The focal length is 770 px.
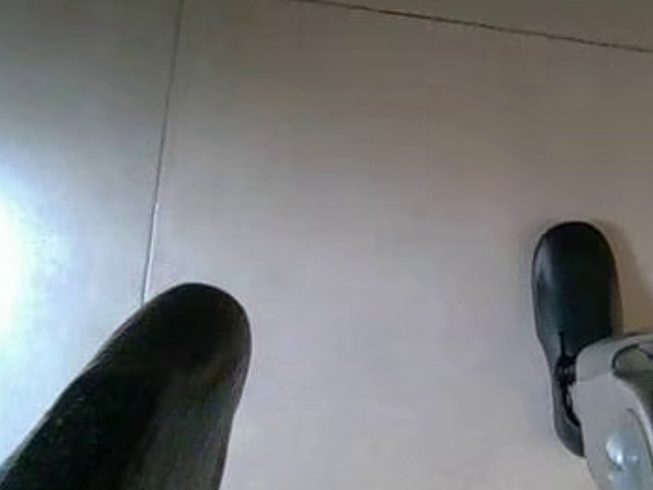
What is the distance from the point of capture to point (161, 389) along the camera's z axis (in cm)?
7.5

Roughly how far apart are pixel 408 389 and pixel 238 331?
557 mm

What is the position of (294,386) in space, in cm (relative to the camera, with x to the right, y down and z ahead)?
(-2.6, 12.1, 66.4)

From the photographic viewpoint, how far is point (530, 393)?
624 millimetres

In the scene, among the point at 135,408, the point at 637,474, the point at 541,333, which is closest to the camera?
the point at 135,408

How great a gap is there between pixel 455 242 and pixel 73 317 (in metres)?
0.34

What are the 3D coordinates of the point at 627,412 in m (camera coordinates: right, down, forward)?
(0.118, 0.065, 0.286)

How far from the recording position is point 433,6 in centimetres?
62.1

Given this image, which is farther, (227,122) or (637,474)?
(227,122)

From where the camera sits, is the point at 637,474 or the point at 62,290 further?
the point at 62,290

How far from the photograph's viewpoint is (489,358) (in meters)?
0.63

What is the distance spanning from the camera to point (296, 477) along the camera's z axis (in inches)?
26.26

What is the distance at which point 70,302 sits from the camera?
2.293 feet

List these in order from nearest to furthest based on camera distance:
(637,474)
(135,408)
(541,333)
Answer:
(135,408) < (637,474) < (541,333)

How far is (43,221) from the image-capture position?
69.9 cm

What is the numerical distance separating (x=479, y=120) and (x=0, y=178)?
41.1cm

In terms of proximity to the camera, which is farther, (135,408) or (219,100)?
(219,100)

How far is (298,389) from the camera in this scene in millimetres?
663

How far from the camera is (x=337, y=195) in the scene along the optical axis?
646 millimetres

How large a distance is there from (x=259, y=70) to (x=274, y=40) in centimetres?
2.7

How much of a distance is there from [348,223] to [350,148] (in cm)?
6.1

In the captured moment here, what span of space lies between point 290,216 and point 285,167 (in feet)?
0.13

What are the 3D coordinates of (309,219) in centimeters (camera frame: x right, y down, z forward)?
(-1.3, -2.1, 65.2)
